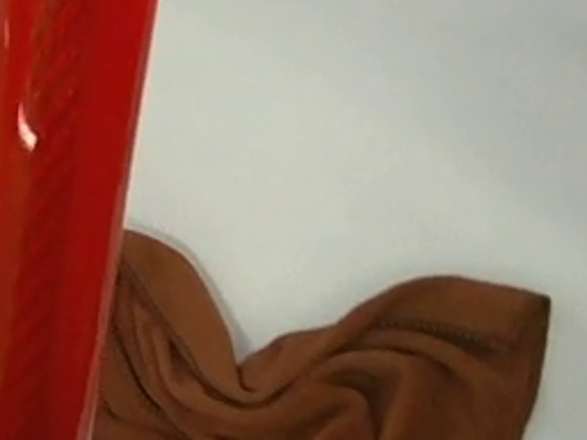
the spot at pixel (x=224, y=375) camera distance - 54 centimetres
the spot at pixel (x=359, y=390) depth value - 51 centimetres
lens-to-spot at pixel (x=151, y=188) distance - 64 centimetres
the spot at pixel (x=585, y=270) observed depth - 51 centimetres
